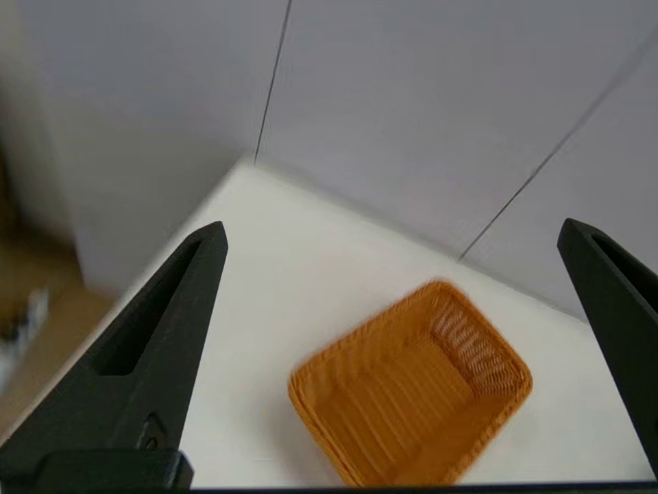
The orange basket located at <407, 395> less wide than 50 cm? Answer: yes
